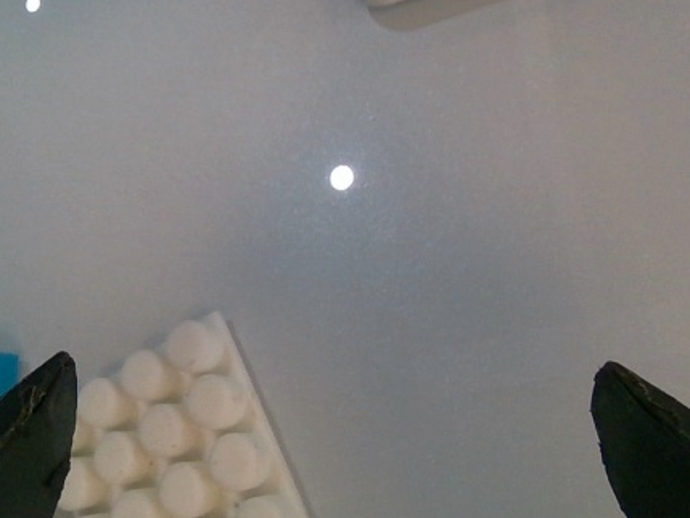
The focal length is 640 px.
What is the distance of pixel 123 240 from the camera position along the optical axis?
0.399 meters

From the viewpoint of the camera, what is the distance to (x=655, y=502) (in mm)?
91

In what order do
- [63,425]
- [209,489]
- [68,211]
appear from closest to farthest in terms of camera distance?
[63,425] < [209,489] < [68,211]

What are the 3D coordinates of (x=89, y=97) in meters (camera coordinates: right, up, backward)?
(-0.186, 0.118, -0.447)

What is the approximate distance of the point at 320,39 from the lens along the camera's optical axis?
1.296 feet

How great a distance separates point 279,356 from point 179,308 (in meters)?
0.071

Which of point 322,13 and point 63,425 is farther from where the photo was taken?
point 322,13

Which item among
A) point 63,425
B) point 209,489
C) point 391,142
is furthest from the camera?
point 391,142

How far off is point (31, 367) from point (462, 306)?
0.272 metres

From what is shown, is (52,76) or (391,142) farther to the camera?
(52,76)

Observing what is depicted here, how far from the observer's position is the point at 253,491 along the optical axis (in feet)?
1.020

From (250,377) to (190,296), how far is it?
0.211 ft

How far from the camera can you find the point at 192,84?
0.419m

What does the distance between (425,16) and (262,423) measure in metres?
0.247

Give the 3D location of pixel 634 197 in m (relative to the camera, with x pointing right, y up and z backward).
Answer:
(0.135, 0.029, -0.314)

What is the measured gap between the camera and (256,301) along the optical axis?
357 mm

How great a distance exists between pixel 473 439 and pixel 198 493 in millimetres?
134

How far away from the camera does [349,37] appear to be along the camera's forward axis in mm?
388

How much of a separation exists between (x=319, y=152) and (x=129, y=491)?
210 millimetres

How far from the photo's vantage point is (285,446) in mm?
331

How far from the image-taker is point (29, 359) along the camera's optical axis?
0.398 meters

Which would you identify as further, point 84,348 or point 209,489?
point 84,348

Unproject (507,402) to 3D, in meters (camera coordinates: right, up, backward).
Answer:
(0.074, -0.066, -0.307)
